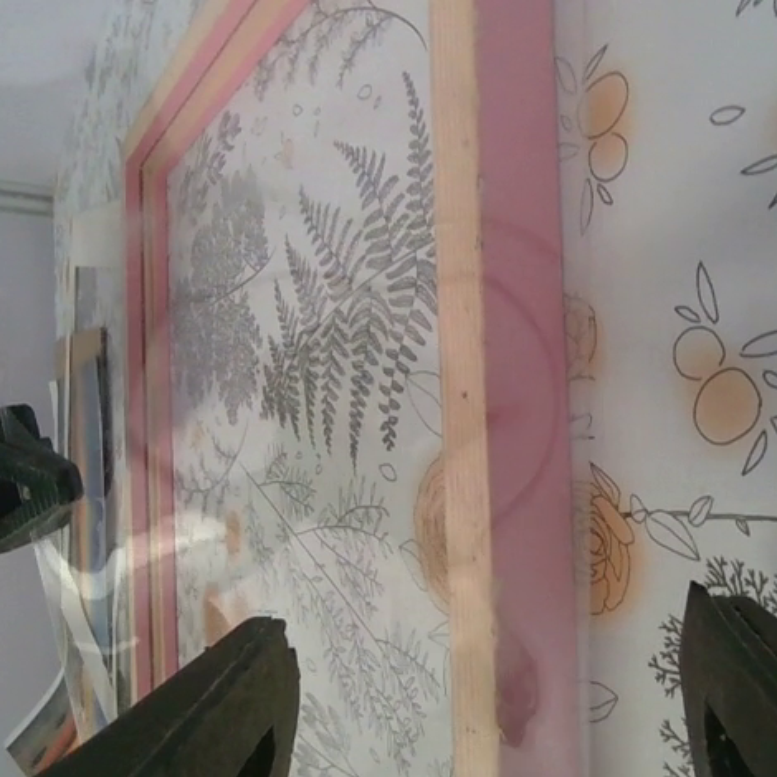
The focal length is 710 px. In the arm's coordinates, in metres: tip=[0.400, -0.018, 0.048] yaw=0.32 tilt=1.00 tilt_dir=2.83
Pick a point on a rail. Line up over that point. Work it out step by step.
Rail: pixel (496, 248)
Where the gripper would land: (677, 613)
Error right in the picture ≈ -0.024 m
Error up in the picture ≈ 0.066 m
Picture right, in the arm's axes = (cos(yaw), sin(yaw)) = (cos(0.32), sin(0.32)) = (0.949, 0.315)
Picture up, in the arm's axes = (-sin(yaw), cos(yaw)) = (-0.315, 0.949)
Move = error right × picture right + error up × picture up = -0.024 × (0.949, 0.315) + 0.066 × (-0.315, 0.949) = (-0.044, 0.055) m
Target = tip + move = (0.400, -0.018) + (-0.044, 0.055) = (0.356, 0.037) m
Distance to move = √((-0.044)² + 0.055²) = 0.070 m
Lined up already (within 0.02 m)? 0.070 ≥ 0.02, so no
